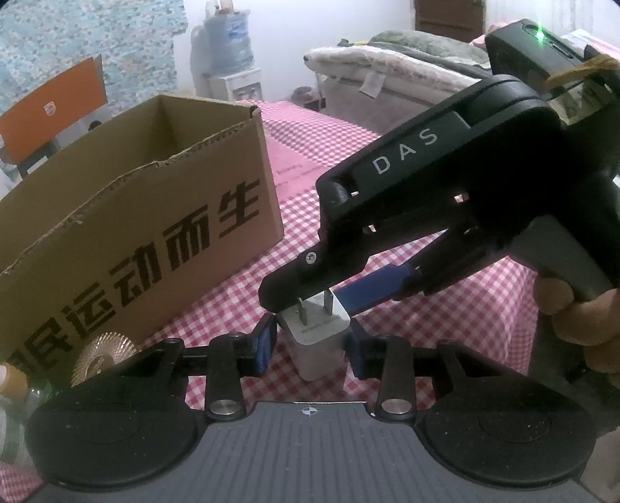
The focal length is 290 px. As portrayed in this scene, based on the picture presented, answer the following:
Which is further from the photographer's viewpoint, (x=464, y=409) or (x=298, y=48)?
(x=298, y=48)

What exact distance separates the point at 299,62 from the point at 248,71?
0.539 m

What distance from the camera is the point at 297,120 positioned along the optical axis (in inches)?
15.62

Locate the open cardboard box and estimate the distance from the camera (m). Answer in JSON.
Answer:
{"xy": [146, 216], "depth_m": 0.135}

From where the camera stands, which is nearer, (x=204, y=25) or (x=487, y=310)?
(x=487, y=310)

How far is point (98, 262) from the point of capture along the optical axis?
0.124 metres

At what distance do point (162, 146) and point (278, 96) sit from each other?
1.798 m

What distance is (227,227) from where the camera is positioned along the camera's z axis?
181mm

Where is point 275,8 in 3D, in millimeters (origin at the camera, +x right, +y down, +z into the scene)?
(-232, -1592, 1365)

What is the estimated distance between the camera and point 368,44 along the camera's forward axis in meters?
0.644

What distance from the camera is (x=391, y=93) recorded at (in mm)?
533

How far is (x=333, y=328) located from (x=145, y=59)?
1781 mm

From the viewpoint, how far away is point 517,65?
84 mm

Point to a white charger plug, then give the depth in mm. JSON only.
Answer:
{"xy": [316, 336], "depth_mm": 117}

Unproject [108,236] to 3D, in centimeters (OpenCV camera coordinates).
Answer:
(-10.4, -0.9, 12.2)

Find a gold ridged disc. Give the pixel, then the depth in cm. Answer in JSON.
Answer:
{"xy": [102, 352], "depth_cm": 12.3}

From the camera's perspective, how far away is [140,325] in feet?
0.536

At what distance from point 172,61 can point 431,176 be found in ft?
5.951

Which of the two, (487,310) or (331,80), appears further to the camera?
(331,80)

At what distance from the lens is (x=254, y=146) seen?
0.531 feet
